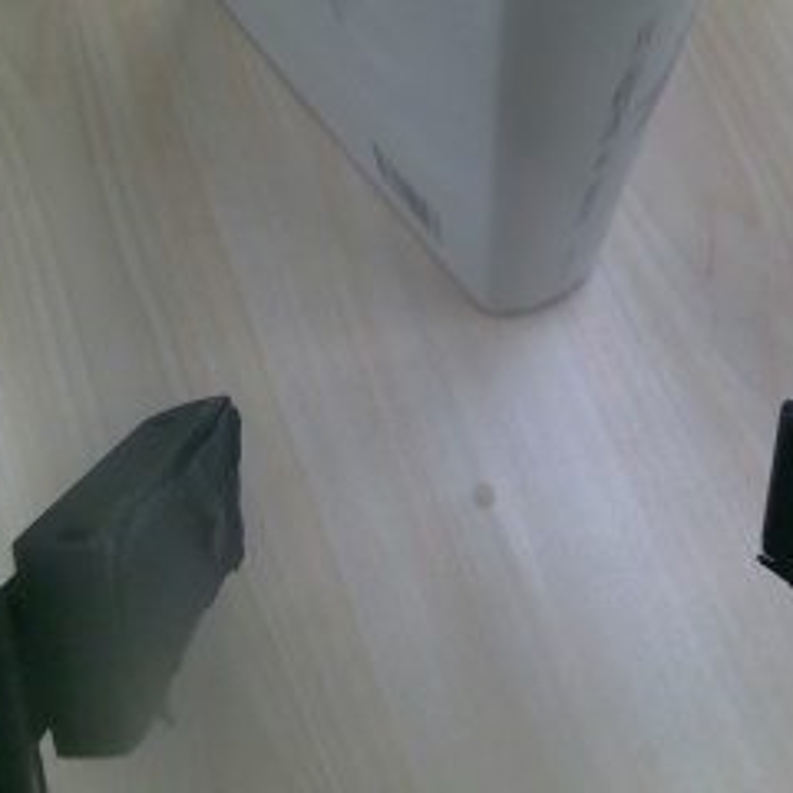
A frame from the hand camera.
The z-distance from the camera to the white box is 4.9 inches.
